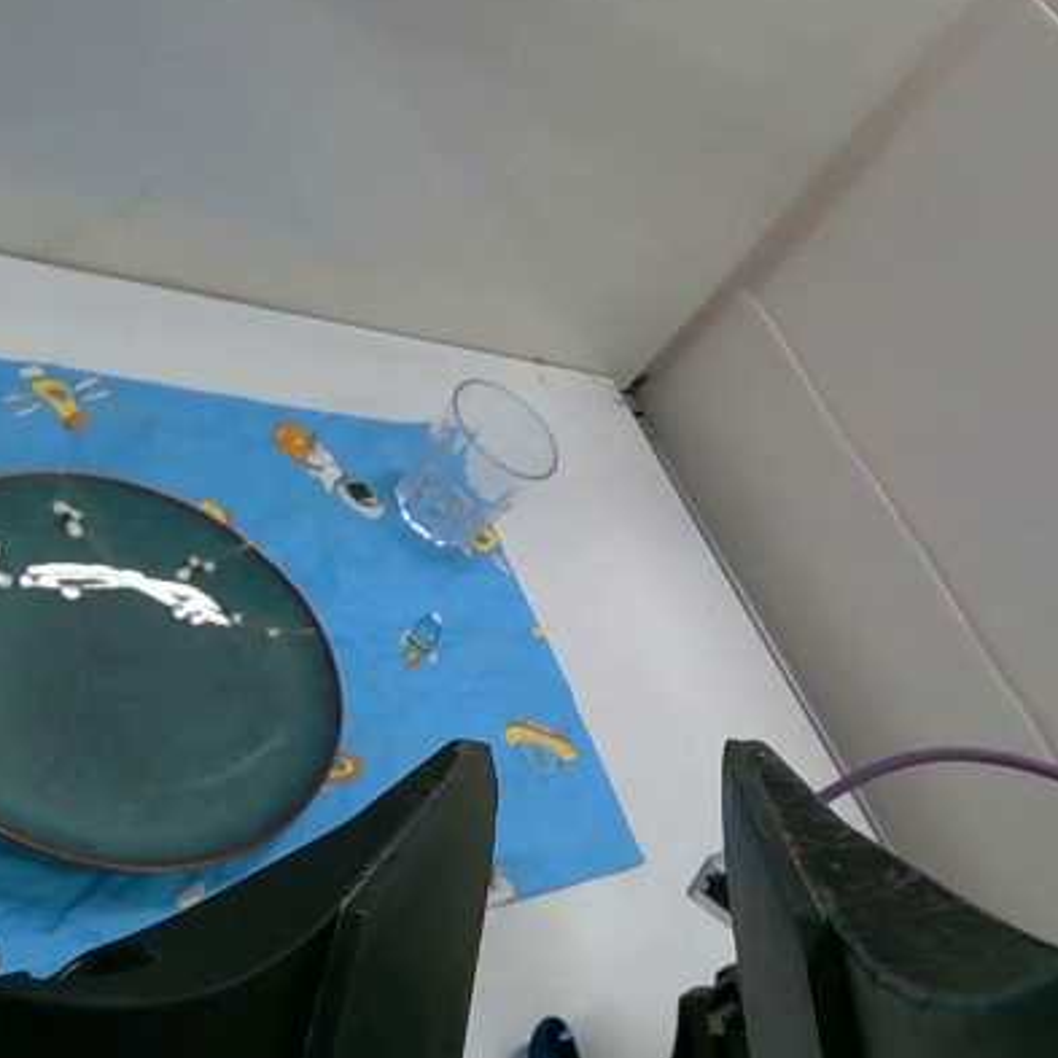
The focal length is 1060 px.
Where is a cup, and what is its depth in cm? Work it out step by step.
Position in the image: (488, 445)
Endpoints: (409, 525), (529, 405)
Size in the image = sqrt((529 - 409)^2 + (525 - 405)^2) = 170 px
Actual size: about 12.2 cm
Distance = focal length * actual size / size in the image = 1060 * 12.2 / 170 = 76.1 cm
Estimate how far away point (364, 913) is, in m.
0.085
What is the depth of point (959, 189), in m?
0.884
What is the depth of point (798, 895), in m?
0.088
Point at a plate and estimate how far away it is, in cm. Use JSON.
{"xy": [106, 679], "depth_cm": 49.7}
